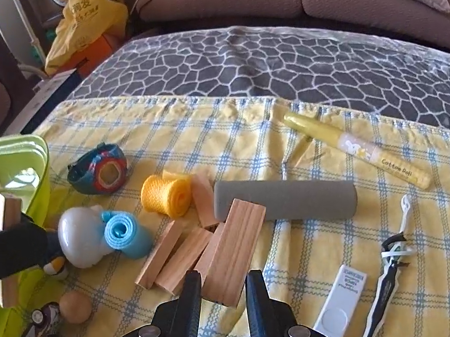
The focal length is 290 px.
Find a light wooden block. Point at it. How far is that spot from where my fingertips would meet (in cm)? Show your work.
Where the fingertips would meet: at (224, 283), depth ≈ 12.9 cm
Light wooden block: at (222, 284), depth ≈ 11.9 cm
Ahead = object depth - fingertip depth = 11.9 - 12.9 = -1.0 cm
Right of the fingertips ≈ -0.1 cm
Down from the fingertips ≈ -0.2 cm
Total distance = sqrt(ahead^2 + right^2 + down^2) = sqrt((-1.0)^2 + (-0.1)^2 + (-0.2)^2) = 1.0 cm
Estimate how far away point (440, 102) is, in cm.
26.7
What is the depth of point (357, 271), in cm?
16.9
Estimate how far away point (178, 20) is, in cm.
88.1
